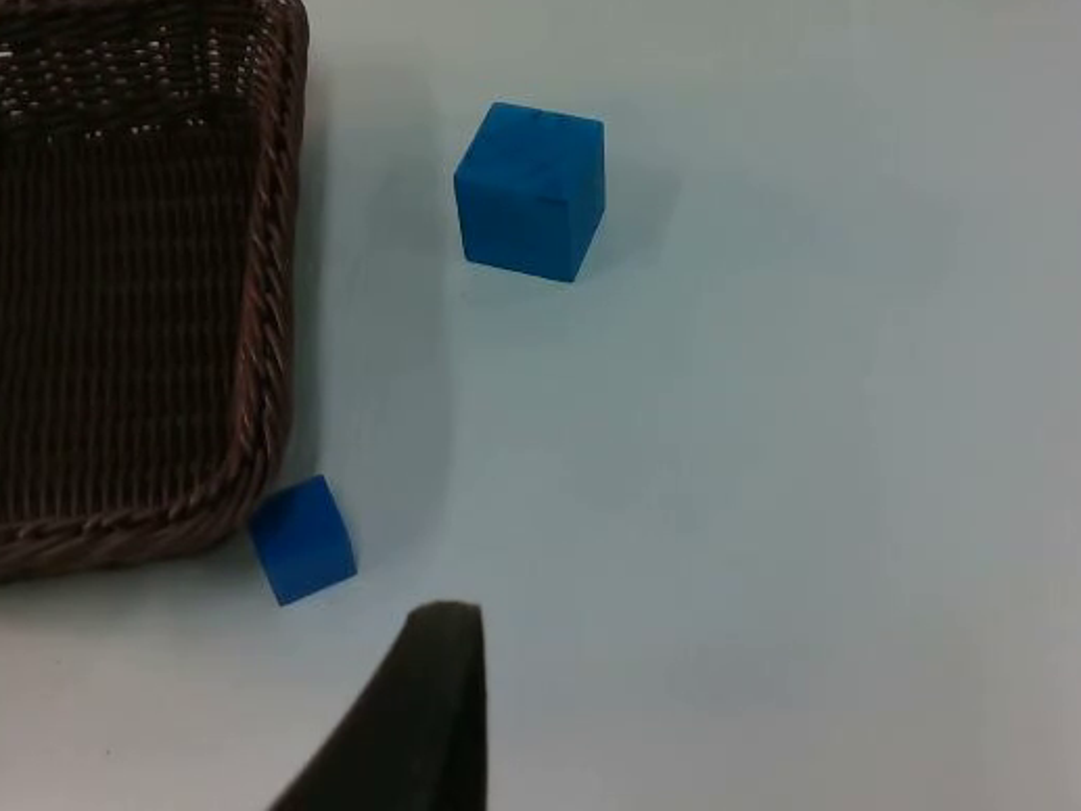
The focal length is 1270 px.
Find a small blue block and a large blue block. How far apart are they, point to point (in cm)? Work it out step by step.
Small blue block: at (302, 540), depth ≈ 42.4 cm
Large blue block: at (532, 189), depth ≈ 49.6 cm
Gap in the image plane ≈ 14.7 cm
Depth gap = 49.6 - 42.4 = 7.2 cm
Distance = √(gap in the image plane² + depth gap²) = √(14.7² + 7.2²) = 16.4 cm
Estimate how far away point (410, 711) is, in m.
0.09
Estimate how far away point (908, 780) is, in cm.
38.7
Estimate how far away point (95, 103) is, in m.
0.59
